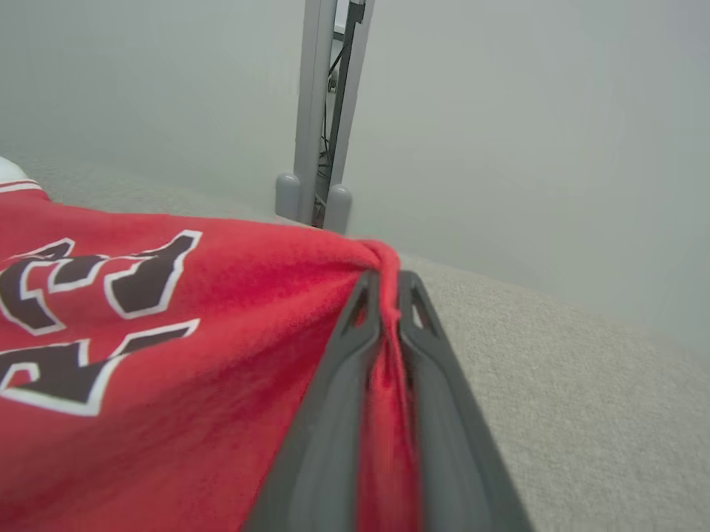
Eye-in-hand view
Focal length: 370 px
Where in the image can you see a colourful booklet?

I'd need a view that shows the colourful booklet, and this one doesn't.

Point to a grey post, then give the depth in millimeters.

x=315, y=111, 519mm

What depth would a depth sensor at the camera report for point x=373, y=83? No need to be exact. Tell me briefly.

Maybe 476mm.

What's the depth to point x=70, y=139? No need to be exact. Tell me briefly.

It's about 632mm away.

